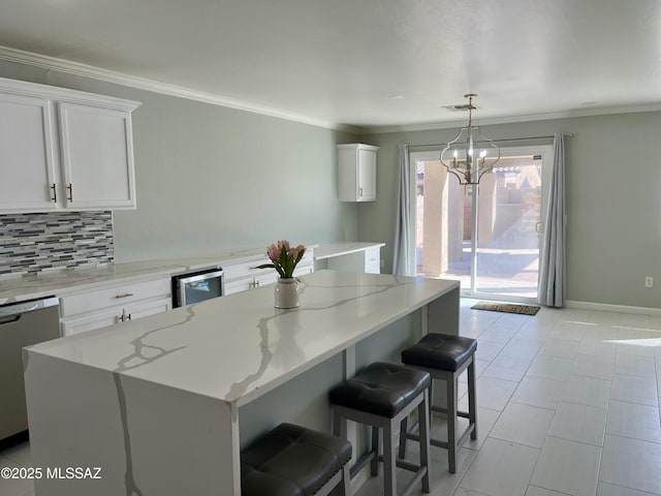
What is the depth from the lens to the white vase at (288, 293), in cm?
235.5
